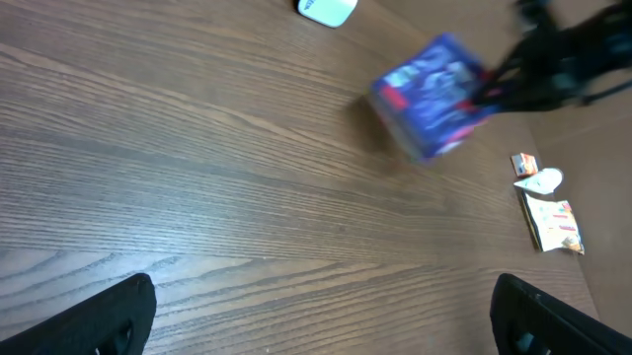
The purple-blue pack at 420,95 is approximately 13.4cm in width.
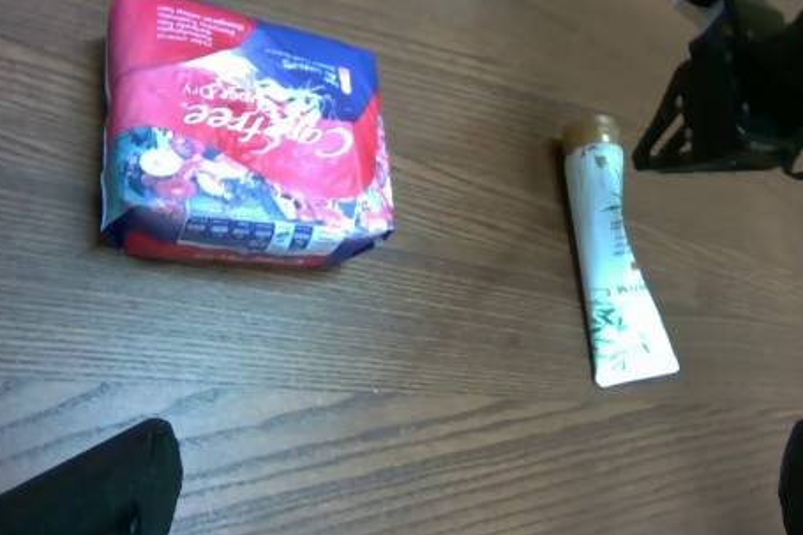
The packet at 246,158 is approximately 12.6cm in width.
